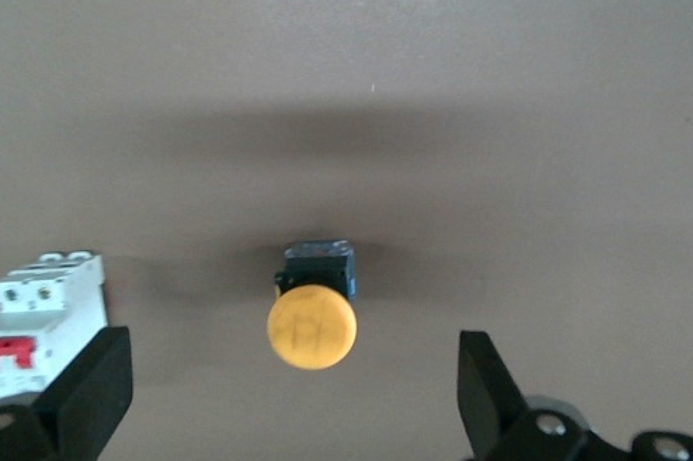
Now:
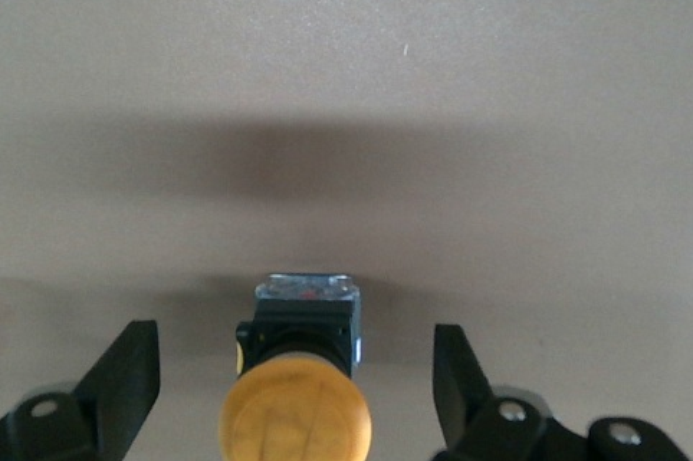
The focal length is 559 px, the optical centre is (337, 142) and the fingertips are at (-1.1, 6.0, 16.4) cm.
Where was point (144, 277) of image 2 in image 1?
[213, 250]
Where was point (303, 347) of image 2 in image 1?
[315, 282]
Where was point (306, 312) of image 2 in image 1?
[319, 264]
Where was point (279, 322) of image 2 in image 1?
[301, 271]
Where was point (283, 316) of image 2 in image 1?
[304, 267]
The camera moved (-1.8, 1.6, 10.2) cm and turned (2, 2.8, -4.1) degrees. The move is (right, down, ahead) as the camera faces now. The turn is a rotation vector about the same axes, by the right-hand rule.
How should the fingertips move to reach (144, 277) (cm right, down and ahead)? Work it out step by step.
Match in image 1: (213, 250)
Lens distortion: small
Without the rotation = (213, 250) rotated by (-2, -2.8, 4.1) degrees = (175, 262)
Shift in x = 175 - 144 = 31 px
Pixels from centre = 175 - 337 = -162 px
Depth = (focal length · move right - pixels from centre · move ahead) / shift = (559 · (-1.8) - (-162) · 10.2) / 31 = (-1006.2 - (-1652.4)) / 31 = 646.2 / 31 = 20.8 cm
Right of the camera = (x - centre x) · depth / focal length = (144 - 337) · 20.8 / 559 = -7.2 cm
Down from the camera = (y - centre y) · depth / focal length = (277 - 142) · 20.8 / 559 = 5.0 cm
Offset = (right, down, depth) - fingertips = (-7.2, 5.0, 20.8) - (-1.1, 6.0, 16.4) = (-6.1, -1.0, 4.4) cm
Between the fingers? no
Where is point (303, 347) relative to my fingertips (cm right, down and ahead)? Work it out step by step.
Match in image 1: (315, 282)
Lens distortion: small
Without the rotation = (315, 282) rotated by (-2, -2.8, 4.1) degrees = (276, 301)
Shift in y = 301 - 347 = -46 px
Pixels from centre = 301 - 142 = 159 px
Depth = (focal length · move down - pixels from centre · move ahead) / shift = (559 · 1.6 - 159 · 10.2) / (-46) = (894.4 - 1621.8) / (-46) = -727.4 / (-46) = 15.8 cm
Right of the camera = (x - centre x) · depth / focal length = (303 - 337) · 15.8 / 559 = -1.0 cm
Down from the camera = (y - centre y) · depth / focal length = (347 - 142) · 15.8 / 559 = 5.8 cm
Offset = (right, down, depth) - fingertips = (-1.0, 5.8, 15.8) - (-1.1, 6.0, 16.4) = (0.1, -0.2, -0.6) cm
Between the fingers? yes
